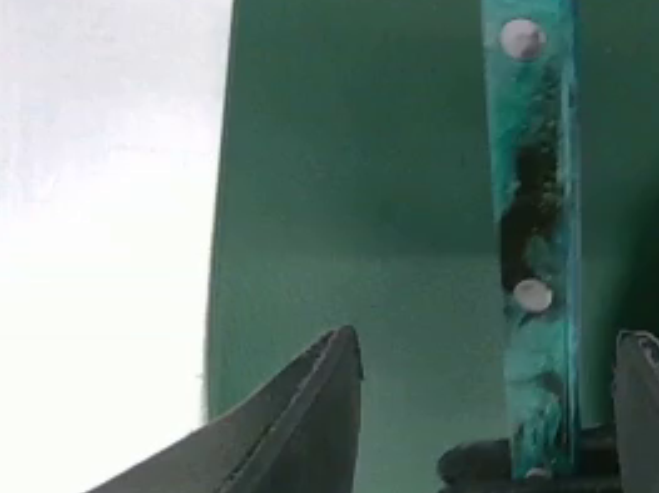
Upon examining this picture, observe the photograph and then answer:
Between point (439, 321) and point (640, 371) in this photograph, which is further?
point (439, 321)

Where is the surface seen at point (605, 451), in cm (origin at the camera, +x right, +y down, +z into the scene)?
(5.3, 4.0, 18.5)

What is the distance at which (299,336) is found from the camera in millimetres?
269

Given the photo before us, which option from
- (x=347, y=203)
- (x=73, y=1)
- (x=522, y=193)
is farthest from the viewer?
(x=347, y=203)

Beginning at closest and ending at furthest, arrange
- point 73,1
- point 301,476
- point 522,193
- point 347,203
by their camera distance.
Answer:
1. point 301,476
2. point 522,193
3. point 73,1
4. point 347,203

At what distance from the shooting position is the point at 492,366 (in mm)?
282

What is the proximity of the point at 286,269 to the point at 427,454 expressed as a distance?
2.88 inches

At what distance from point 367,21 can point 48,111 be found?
0.08 metres

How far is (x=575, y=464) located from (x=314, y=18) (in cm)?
12.2

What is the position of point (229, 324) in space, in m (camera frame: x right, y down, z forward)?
(-0.025, 0.020, 0.264)

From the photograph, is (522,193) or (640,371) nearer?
(640,371)

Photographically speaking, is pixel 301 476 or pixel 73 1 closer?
pixel 301 476

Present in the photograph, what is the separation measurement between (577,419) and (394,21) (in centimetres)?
11.3

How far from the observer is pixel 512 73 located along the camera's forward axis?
13.7 cm

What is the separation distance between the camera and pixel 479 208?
0.27 m

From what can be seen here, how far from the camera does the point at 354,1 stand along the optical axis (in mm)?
240

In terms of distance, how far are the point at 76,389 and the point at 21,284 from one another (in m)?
0.03

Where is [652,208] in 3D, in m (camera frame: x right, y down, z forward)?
(0.093, -0.011, 0.274)

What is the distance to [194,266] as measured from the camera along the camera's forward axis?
257 millimetres

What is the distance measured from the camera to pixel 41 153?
0.793ft

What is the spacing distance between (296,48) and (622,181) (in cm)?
9.9

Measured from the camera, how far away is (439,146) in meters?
0.26

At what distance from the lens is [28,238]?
0.25 metres
